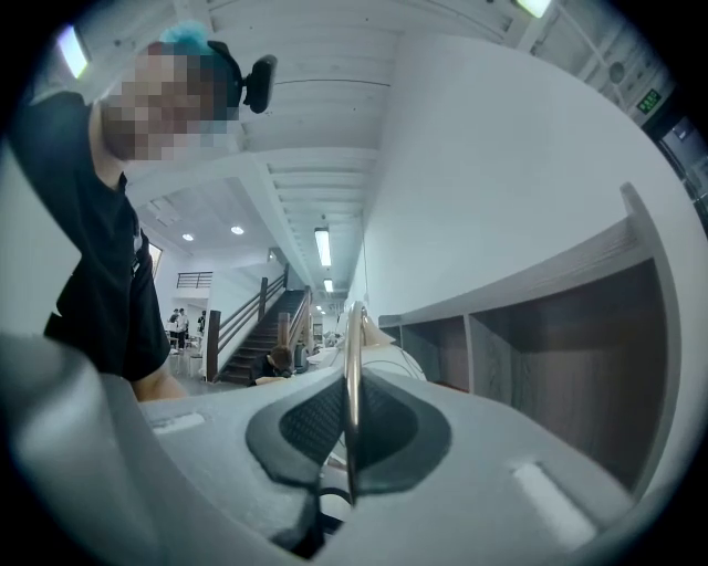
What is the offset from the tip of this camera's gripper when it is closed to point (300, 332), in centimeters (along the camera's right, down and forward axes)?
(-139.8, 120.0, 393.2)

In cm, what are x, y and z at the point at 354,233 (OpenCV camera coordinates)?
(-2.1, -85.4, 283.8)

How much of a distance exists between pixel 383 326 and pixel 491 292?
55.7 cm

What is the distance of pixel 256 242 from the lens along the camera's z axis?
4.72 metres

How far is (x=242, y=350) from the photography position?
3071mm

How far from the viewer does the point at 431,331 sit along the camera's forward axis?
533 mm

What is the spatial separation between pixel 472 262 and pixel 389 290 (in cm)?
75.0

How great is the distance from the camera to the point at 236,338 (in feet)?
10.71

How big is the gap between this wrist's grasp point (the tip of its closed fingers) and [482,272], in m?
0.43

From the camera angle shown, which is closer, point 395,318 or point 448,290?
point 448,290

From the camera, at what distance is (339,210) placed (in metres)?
2.28

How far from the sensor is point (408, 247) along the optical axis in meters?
0.82

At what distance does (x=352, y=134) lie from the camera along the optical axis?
1.22 m

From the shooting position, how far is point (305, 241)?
2991 mm

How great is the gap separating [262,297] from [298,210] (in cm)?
321.4

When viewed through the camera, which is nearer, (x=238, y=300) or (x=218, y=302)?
(x=218, y=302)

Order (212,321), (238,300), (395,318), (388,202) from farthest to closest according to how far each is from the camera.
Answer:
(238,300), (212,321), (388,202), (395,318)

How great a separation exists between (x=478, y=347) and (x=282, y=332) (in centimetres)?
280.6

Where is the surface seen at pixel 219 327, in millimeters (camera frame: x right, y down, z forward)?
(-2576, 851, 2601)

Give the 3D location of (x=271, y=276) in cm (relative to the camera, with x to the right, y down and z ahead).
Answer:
(-283.7, -20.1, 529.4)

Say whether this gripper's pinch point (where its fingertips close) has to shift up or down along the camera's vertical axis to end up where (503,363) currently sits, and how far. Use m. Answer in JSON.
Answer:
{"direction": "down", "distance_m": 0.092}

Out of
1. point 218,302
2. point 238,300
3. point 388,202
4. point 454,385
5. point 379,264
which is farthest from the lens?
point 238,300

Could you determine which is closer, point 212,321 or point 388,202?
point 388,202

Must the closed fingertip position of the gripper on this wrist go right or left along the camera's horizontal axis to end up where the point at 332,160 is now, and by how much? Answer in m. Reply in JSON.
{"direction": "left", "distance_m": 0.239}

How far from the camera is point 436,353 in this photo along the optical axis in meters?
0.53

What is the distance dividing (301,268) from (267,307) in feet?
7.23

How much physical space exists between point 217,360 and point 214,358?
2.92 inches
